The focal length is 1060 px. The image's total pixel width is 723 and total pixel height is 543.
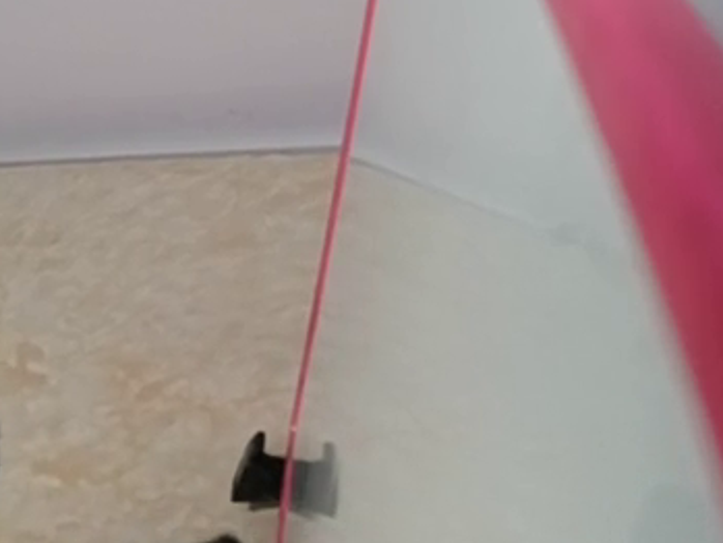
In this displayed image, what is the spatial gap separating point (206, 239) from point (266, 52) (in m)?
0.162

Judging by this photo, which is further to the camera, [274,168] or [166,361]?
[274,168]

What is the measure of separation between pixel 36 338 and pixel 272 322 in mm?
133

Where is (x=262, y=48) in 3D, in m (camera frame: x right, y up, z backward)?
(-0.063, 0.144, -0.676)

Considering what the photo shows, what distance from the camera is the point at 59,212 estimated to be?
0.640 meters

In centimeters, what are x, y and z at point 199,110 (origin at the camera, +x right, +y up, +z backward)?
(-11.1, 11.2, -72.4)

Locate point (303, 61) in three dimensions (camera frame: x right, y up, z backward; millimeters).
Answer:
(-36, 135, -672)

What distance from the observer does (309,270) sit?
0.530 meters

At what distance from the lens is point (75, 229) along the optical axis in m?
0.619

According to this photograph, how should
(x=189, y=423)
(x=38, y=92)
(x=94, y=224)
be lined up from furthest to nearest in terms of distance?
(x=38, y=92)
(x=94, y=224)
(x=189, y=423)

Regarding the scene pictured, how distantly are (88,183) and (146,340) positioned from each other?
18.9cm

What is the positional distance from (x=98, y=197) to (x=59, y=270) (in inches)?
2.87

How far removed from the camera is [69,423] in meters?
0.474

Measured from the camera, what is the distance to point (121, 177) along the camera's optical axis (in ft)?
2.154

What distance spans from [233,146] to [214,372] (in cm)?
28.9

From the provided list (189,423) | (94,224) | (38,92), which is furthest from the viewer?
(38,92)

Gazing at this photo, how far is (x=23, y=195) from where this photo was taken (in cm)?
67.1

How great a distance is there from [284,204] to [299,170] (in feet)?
0.108

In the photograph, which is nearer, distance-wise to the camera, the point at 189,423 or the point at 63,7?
the point at 189,423

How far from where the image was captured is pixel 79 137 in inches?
30.56

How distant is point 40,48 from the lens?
2.405 feet

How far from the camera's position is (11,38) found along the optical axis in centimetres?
73.7
